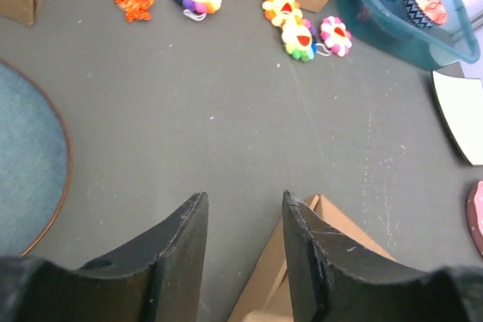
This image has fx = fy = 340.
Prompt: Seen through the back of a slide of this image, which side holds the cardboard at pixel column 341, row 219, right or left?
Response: Left

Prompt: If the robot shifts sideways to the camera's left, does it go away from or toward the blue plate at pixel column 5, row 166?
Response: Toward

